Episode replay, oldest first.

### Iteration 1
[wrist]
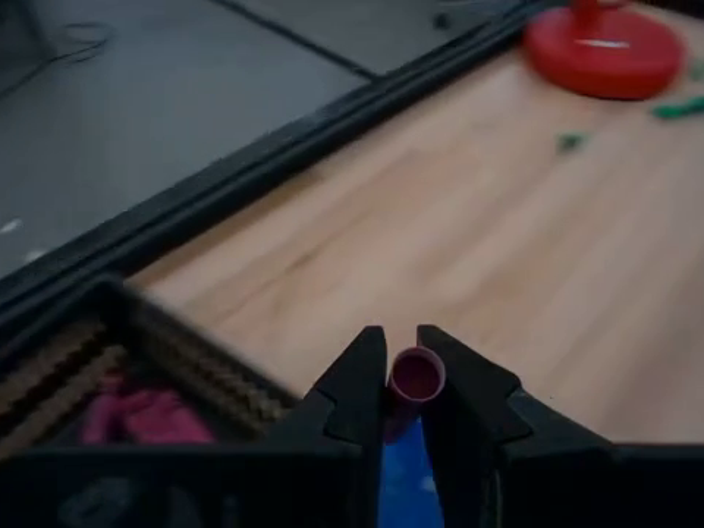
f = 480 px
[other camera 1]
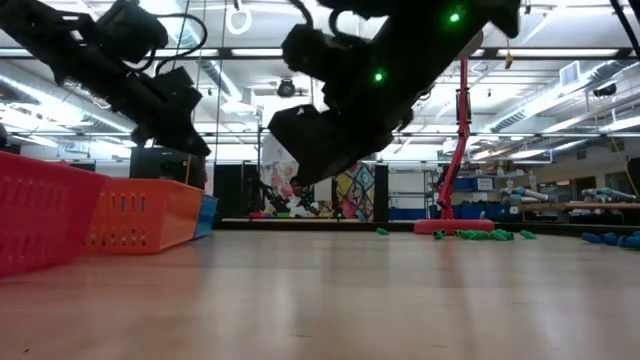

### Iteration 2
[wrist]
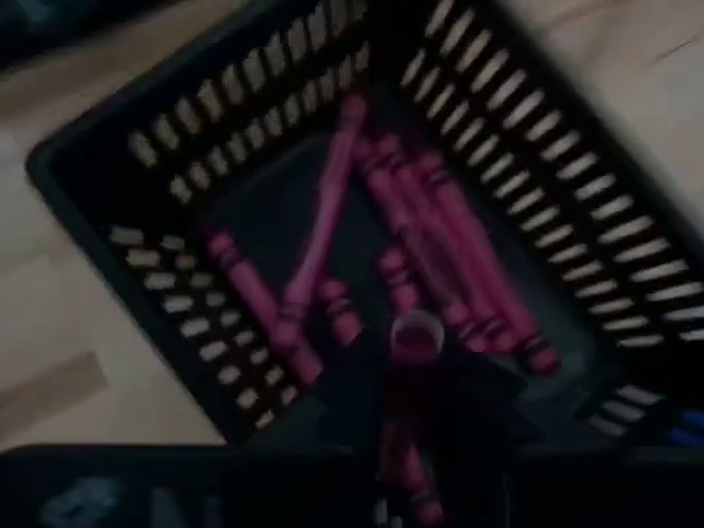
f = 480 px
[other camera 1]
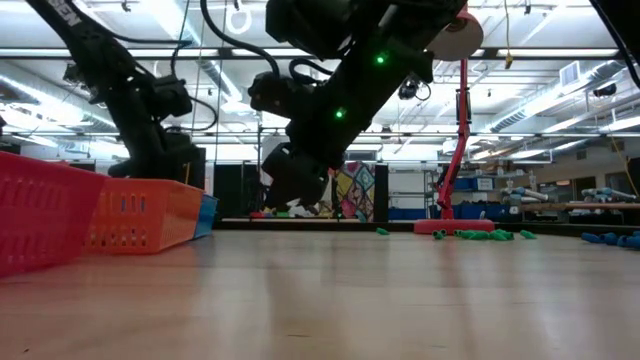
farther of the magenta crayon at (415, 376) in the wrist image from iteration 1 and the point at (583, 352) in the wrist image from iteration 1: the point at (583, 352) in the wrist image from iteration 1
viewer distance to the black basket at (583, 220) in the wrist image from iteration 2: 13 cm
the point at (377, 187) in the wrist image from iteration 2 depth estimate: 15 cm
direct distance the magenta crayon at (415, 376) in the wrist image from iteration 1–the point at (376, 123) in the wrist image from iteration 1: 34 cm
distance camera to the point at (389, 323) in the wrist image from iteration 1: 27 cm
